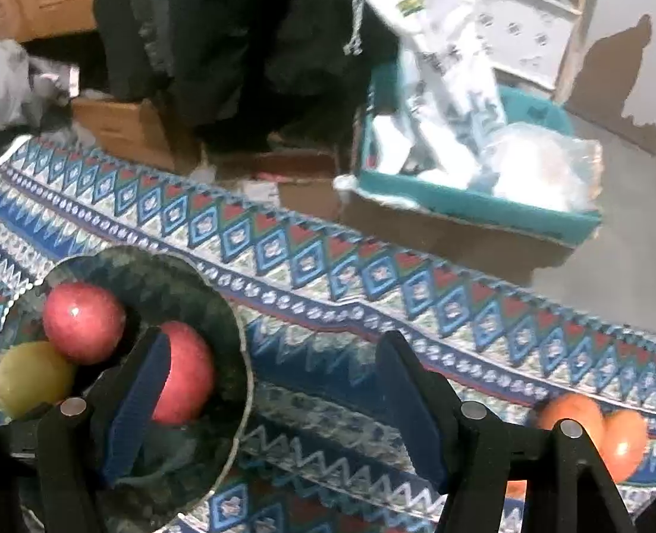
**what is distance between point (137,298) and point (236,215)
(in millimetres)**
122 millimetres

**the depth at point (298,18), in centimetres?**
46 centimetres

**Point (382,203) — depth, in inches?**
18 inches

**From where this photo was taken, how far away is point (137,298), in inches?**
12 inches

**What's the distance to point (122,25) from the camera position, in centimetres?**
43 centimetres

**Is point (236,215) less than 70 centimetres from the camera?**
yes

